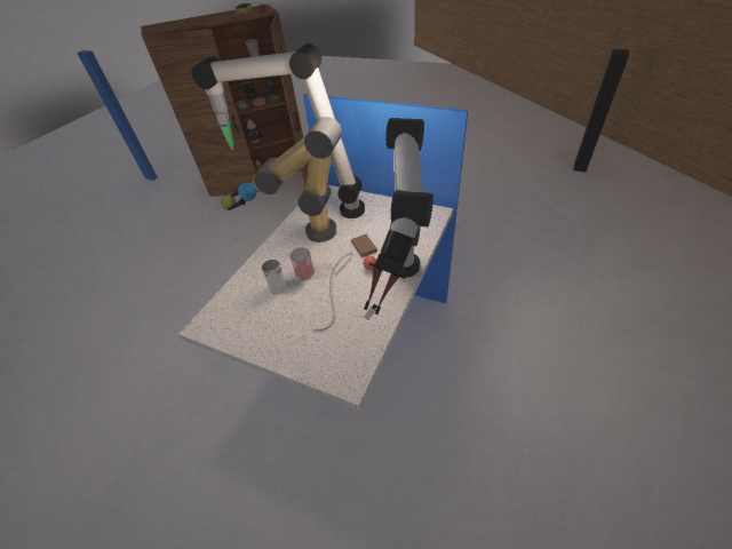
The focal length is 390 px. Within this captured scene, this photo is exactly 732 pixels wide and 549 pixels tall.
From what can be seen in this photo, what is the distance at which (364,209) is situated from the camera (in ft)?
5.744

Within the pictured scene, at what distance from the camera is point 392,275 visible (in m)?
1.027

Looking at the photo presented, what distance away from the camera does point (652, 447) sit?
1601mm

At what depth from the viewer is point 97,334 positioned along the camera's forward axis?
225.8cm

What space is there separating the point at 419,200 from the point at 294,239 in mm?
826

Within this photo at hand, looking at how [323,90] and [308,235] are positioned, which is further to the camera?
[308,235]

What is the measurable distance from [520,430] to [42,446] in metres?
2.188

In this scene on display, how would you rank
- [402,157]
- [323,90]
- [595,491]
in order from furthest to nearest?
1. [595,491]
2. [323,90]
3. [402,157]

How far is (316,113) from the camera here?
145.1cm

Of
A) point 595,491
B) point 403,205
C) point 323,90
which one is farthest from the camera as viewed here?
point 595,491

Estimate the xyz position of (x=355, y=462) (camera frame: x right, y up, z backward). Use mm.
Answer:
(-46, -801, -1648)

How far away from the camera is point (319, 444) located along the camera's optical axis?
1.714 m

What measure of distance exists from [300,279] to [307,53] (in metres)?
0.787

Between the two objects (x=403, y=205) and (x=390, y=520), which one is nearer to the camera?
(x=403, y=205)

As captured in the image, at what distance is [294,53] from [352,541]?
1763 mm

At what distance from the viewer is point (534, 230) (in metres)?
2.614

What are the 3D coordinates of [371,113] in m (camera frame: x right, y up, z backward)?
(0.021, 0.668, -1.610)

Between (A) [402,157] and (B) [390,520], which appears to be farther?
(B) [390,520]

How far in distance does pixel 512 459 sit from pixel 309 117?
1.720m

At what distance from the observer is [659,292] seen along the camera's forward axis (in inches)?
85.28

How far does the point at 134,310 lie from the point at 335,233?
152.3 cm

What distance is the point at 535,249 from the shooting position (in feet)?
8.137

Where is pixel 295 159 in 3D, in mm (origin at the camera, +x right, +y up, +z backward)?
(-257, 420, -1414)
